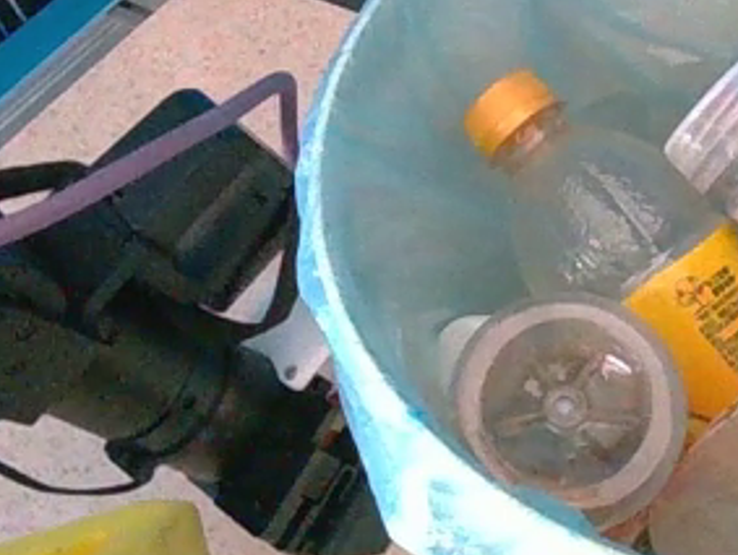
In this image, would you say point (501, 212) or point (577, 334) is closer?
point (577, 334)

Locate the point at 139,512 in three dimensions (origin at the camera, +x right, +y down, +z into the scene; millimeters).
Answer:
(-19, 19, 92)

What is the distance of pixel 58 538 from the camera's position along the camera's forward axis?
90mm

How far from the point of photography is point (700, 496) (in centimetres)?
23.8

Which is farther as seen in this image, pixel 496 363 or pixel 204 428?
pixel 204 428

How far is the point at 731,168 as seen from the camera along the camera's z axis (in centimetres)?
28.2

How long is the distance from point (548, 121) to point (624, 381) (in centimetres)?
10.7

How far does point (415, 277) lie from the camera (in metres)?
0.31

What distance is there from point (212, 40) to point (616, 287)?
53.9 cm

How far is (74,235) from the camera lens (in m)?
0.35

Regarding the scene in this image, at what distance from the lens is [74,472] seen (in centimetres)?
59.0

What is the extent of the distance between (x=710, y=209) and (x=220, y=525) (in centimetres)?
34.1

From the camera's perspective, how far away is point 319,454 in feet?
1.42

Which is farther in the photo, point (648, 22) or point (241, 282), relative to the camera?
point (241, 282)

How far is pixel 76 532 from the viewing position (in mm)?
91

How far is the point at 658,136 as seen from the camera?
363mm

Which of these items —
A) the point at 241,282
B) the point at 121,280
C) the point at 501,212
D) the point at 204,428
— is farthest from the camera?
the point at 204,428

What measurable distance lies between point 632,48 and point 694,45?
23 mm

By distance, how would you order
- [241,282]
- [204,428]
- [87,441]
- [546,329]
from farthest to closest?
[87,441], [204,428], [241,282], [546,329]

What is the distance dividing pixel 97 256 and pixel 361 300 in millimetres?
131

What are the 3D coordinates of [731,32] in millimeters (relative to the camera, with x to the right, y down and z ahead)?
(128, -87, 342)

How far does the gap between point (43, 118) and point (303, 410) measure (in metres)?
0.41

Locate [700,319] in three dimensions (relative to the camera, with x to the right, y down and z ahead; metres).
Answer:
(0.095, 0.012, 0.286)
